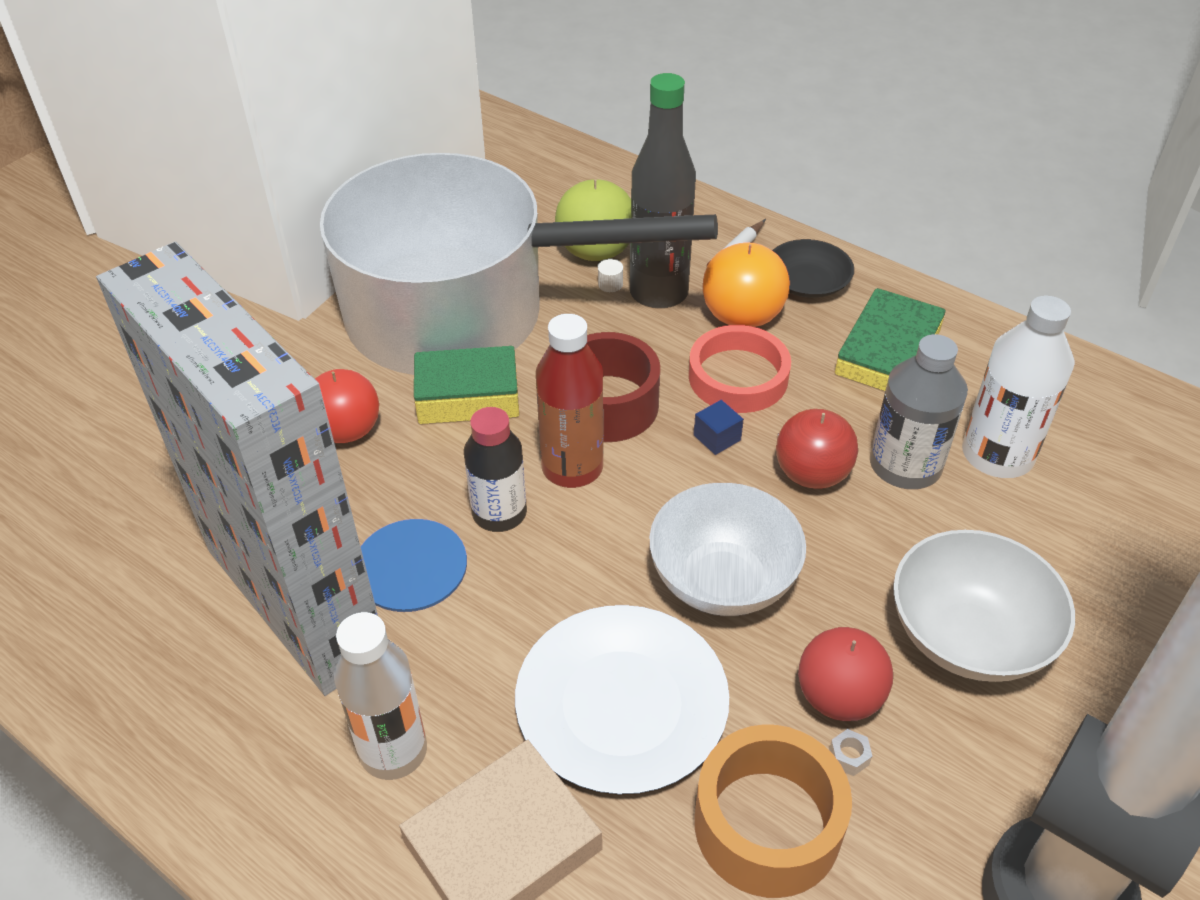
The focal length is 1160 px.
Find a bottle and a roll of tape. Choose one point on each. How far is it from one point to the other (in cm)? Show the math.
Bottle: at (919, 416), depth ~ 93.4 cm
Roll of tape: at (793, 766), depth ~ 80.1 cm
Difference in the image plane ~ 27.4 cm
Depth difference = 93.4 - 80.1 = 13.3 cm
Total distance = sqrt(difference in the image plane**2 + depth difference**2) = sqrt(27.4**2 + 13.3**2) = 30.5 cm
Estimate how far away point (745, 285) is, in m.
1.083
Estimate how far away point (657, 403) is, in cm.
104.7
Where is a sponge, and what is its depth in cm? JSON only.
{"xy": [886, 336], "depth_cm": 109.0}
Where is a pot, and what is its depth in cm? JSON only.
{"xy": [451, 238], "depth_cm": 121.4}
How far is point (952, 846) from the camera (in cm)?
78.3
